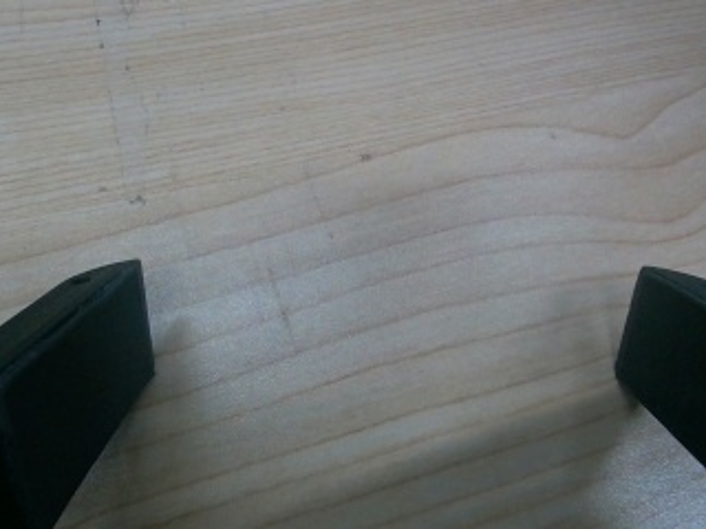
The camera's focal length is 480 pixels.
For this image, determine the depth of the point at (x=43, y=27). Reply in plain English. The range from the camera to the point at (x=43, y=27) is 13.4 cm.
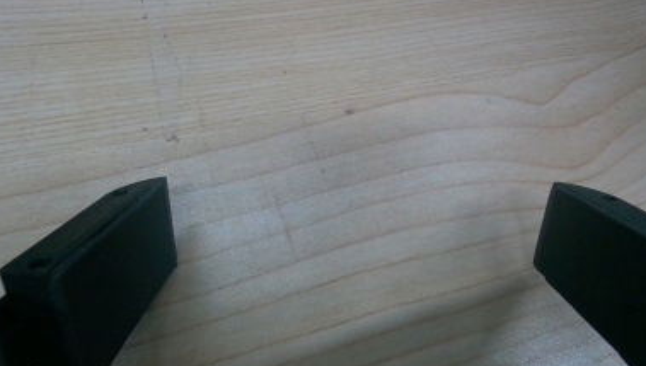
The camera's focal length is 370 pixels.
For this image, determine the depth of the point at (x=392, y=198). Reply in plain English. The range from the camera to the point at (x=392, y=198) is 10.9 cm.
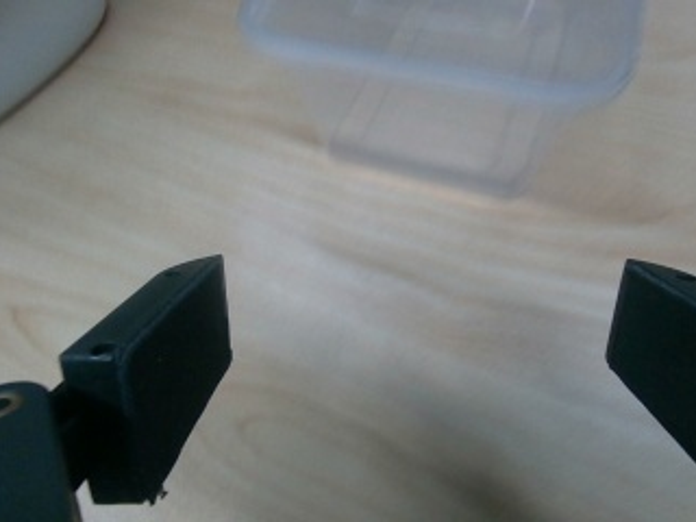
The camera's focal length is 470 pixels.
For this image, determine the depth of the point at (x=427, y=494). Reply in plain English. The range from the camera to the point at (x=427, y=494) is 14.1 cm.
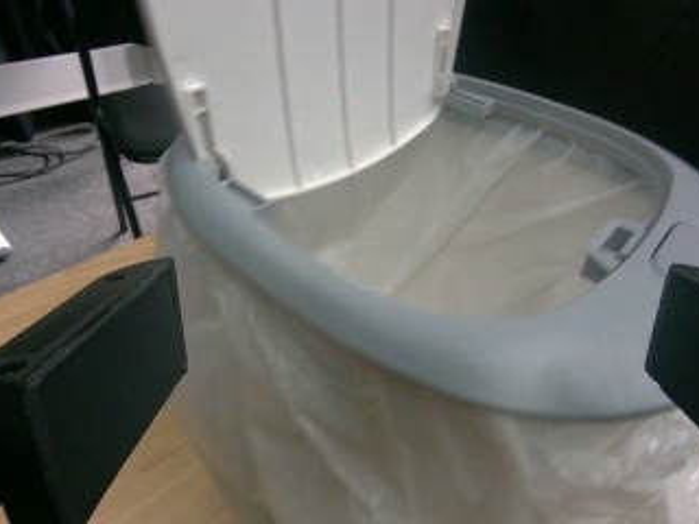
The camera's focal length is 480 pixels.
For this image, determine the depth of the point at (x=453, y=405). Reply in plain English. The range from the camera to the point at (x=453, y=405) is 11.0 cm.
